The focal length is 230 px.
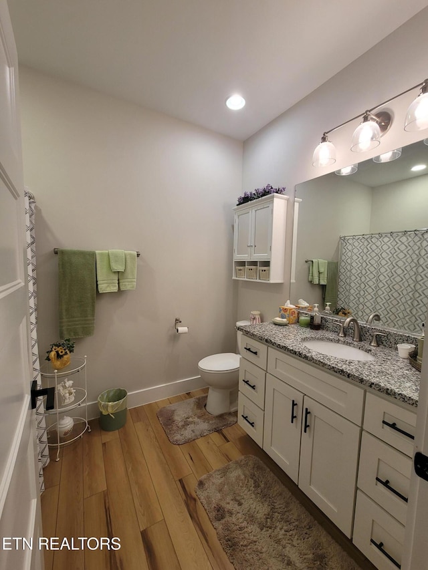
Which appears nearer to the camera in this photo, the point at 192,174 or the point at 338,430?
the point at 338,430

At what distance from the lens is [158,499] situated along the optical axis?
1.33 metres

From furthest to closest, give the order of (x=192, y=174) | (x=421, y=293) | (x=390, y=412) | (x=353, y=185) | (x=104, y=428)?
(x=192, y=174) > (x=104, y=428) > (x=353, y=185) > (x=421, y=293) > (x=390, y=412)

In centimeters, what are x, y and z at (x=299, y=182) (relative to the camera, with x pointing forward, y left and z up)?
(194, -72, 88)

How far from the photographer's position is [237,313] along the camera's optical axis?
8.87 feet

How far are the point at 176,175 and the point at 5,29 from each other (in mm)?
1699

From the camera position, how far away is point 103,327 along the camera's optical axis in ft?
6.56

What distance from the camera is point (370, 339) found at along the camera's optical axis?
4.79 feet

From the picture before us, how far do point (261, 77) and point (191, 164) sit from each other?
89 cm

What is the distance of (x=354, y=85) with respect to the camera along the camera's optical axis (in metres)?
1.52

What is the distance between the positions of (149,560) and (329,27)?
9.69 feet

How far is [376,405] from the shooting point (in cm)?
93

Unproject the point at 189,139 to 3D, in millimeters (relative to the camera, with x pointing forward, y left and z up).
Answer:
(2246, 240, 1435)

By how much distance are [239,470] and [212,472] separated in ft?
0.58

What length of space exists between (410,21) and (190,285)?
2.27m

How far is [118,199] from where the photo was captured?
1973 mm

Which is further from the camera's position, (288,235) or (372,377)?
(288,235)

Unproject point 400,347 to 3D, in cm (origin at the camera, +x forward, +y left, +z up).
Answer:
(122, -100, -34)

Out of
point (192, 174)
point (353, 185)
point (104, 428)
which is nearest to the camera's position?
point (353, 185)

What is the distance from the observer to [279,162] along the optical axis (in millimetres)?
2096

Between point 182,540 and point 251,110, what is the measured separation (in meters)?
3.00

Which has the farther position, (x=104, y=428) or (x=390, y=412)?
(x=104, y=428)

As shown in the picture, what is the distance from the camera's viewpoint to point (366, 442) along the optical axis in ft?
3.14
